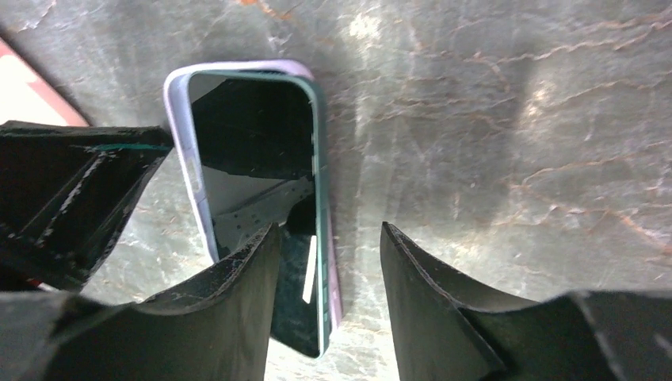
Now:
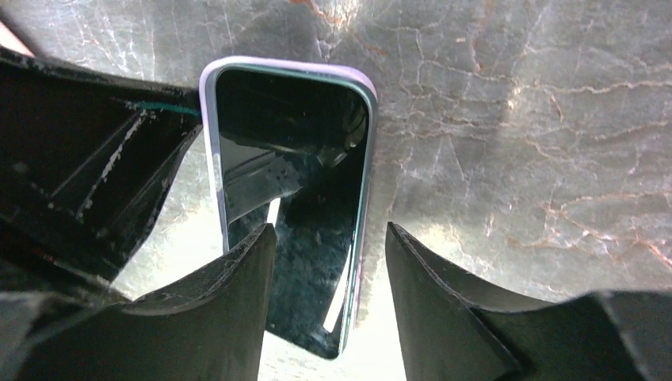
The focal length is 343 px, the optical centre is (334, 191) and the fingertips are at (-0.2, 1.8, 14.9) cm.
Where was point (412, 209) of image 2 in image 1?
[379, 194]
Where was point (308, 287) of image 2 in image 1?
[286, 283]
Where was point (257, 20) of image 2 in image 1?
[216, 24]
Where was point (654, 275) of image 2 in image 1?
[631, 248]
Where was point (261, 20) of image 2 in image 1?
[220, 24]
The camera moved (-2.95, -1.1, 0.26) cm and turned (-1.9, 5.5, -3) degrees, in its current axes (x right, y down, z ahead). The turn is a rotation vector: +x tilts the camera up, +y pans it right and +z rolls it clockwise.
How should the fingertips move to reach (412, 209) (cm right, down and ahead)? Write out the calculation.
In image 1: (379, 194)
Lens distortion: small
Corrected for the turn = (379, 194) rotated by (1.9, -5.5, 3) degrees = (346, 184)
Disparity in x = 346 − 412 = -66 px
Pixels from centre = 346 − 334 = 12 px
Depth = (focal length × move right − pixels from centre × move ahead) / disparity = (343 × (-2.95) − 12 × 0.26) / (-66) = (-1011.85 − 3.12) / (-66) = -1014.97 / (-66) = 15.4 cm
Right of the camera = (x − centre x) × depth / focal length = (412 − 334) × 15.4 / 343 = 3.5 cm
Down from the camera = (y − centre y) × depth / focal length = (209 − 191) × 15.4 / 343 = 0.8 cm
Offset = (right, down, depth) − fingertips = (3.5, 0.8, 15.4) − (-0.2, 1.8, 14.9) = (3.7, -1.0, 0.5) cm
If I closed now, would that point be between the fingertips? maybe
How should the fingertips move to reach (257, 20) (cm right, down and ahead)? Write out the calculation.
In image 1: (216, 24)
Lens distortion: small
Corrected for the turn = (216, 24) rotated by (1.9, -5.5, 3) degrees = (185, -4)
Disparity in x = 185 − 257 = -72 px
Pixels from centre = 185 − 334 = -149 px
Depth = (focal length × move right − pixels from centre × move ahead) / disparity = (343 × (-2.95) − (-149) × 0.26) / (-72) = (-1011.85 − (-38.74)) / (-72) = -973.11 / (-72) = 13.5 cm
Right of the camera = (x − centre x) × depth / focal length = (257 − 334) × 13.5 / 343 = -3.0 cm
Down from the camera = (y − centre y) × depth / focal length = (20 − 191) × 13.5 / 343 = -6.7 cm
Offset = (right, down, depth) − fingertips = (-3.0, -6.7, 13.5) − (-0.2, 1.8, 14.9) = (-2.8, -8.5, -1.4) cm
If I closed now, would that point be between the fingertips? no
